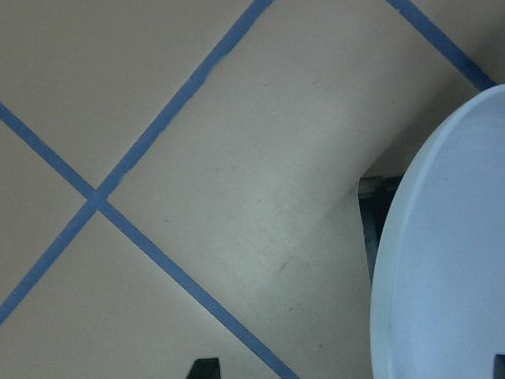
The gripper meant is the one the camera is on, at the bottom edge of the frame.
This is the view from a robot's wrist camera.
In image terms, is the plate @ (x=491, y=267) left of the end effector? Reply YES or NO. NO.
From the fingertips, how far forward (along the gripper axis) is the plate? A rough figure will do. 3 inches.
